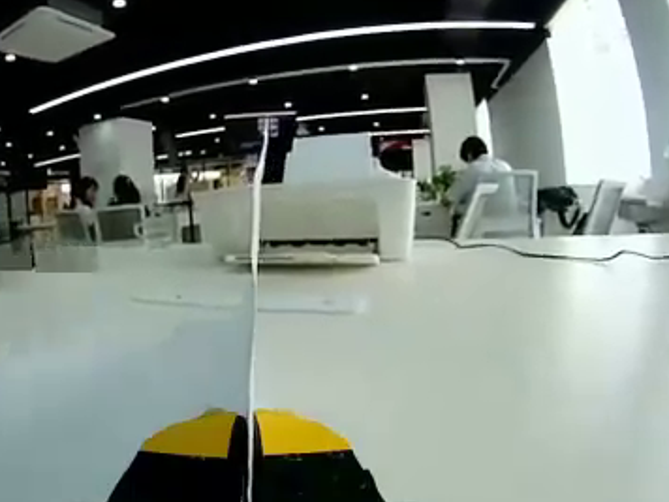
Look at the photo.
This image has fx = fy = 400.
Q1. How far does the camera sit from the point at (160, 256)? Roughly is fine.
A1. Around 0.90m.

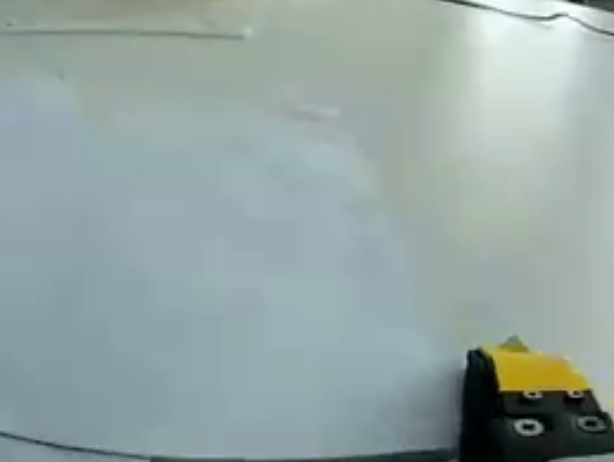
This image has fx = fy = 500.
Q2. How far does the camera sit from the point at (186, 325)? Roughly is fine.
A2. Around 0.13m.

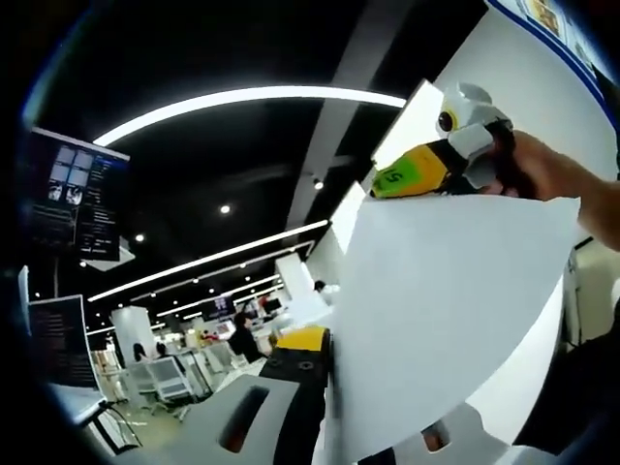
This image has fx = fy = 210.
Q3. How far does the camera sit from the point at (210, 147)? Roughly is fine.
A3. Around 1.98m.

